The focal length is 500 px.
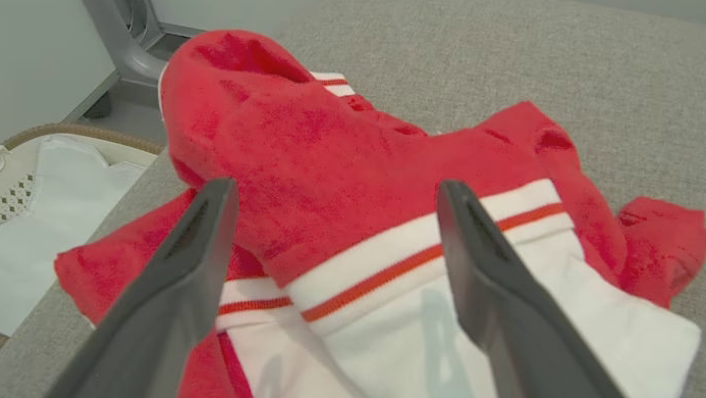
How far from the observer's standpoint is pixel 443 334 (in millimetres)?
129

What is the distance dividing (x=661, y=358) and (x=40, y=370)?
20.7 centimetres

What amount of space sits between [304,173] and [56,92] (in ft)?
2.013

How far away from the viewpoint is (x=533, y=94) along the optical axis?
0.829ft

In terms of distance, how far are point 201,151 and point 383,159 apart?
2.08 inches

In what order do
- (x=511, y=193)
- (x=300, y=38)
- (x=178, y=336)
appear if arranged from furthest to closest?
(x=300, y=38), (x=511, y=193), (x=178, y=336)

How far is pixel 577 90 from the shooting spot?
0.252 metres

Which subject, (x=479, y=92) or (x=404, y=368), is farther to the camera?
(x=479, y=92)

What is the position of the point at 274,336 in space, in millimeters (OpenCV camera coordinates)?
(-25, 44, 163)

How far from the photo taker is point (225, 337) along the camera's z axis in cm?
16.8

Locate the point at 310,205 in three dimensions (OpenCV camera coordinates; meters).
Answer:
(-0.012, 0.002, 0.135)

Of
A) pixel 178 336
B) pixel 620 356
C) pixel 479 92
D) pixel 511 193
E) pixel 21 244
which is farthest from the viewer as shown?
pixel 21 244

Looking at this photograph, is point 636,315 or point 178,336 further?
point 636,315

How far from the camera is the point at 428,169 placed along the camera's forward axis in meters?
0.148

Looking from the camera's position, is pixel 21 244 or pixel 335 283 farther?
pixel 21 244

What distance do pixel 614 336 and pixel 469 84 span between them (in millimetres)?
164

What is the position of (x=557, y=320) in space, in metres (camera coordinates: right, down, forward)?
(0.029, 0.017, 0.075)

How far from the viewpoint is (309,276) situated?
13.6 cm

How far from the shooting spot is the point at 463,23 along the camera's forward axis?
304 millimetres

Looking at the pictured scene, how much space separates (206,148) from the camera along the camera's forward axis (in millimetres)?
141

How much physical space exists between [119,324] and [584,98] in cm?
24.0

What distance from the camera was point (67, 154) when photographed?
21.97 inches

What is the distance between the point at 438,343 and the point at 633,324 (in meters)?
0.051
